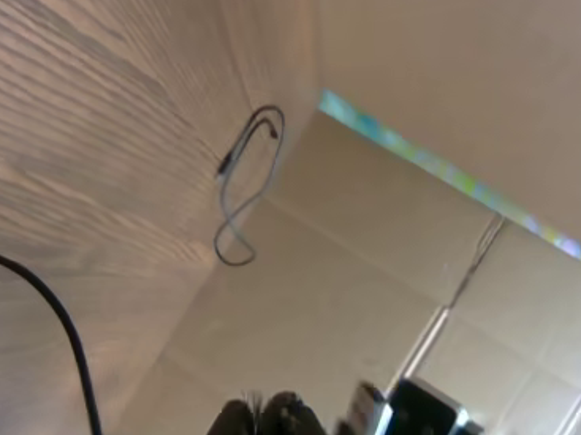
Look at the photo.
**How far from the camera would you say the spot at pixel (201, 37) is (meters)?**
about 0.481 meters

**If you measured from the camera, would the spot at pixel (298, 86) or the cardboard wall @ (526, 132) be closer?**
the cardboard wall @ (526, 132)

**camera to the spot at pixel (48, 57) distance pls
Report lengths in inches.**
about 12.6 inches

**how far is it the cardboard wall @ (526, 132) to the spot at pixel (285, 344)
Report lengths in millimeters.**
about 575 millimeters

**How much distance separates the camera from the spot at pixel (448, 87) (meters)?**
about 0.751 meters

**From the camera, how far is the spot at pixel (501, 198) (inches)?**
about 39.1 inches

